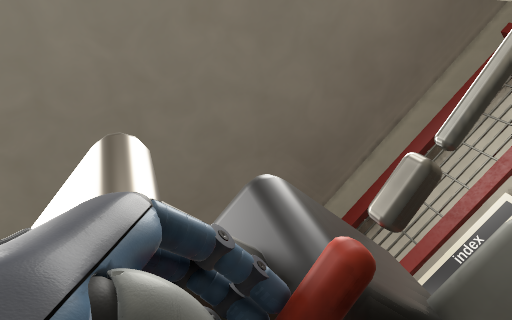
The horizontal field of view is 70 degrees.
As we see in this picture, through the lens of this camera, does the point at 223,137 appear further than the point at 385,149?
No

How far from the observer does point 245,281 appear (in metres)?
0.15

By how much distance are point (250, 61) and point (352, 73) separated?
3.238 feet

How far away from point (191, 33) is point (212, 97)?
0.51 m

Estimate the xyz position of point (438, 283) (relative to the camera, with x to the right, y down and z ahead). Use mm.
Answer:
(1237, 837, 2471)

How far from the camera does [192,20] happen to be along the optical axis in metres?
2.61

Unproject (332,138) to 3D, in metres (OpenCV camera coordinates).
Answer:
(0.741, -0.208, 3.532)

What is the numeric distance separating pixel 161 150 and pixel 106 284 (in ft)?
9.83

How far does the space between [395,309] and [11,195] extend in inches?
121.41

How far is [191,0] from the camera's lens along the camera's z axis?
2.55 m

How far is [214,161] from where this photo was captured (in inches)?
125.80

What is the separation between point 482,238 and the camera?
2.42m

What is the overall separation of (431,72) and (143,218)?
399.9 centimetres

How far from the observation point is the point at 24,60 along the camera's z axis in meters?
2.37

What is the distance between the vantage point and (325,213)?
1.637 feet

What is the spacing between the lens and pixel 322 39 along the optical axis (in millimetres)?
3028

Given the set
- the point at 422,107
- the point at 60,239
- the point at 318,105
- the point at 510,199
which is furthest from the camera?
the point at 422,107

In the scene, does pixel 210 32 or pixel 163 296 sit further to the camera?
pixel 210 32

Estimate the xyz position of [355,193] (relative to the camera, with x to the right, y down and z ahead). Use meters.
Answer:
(1.005, 0.338, 3.682)

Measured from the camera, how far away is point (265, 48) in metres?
2.89

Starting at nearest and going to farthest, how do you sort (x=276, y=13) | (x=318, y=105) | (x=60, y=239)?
(x=60, y=239)
(x=276, y=13)
(x=318, y=105)

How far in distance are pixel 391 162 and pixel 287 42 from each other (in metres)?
1.57

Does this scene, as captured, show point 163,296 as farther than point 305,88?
No
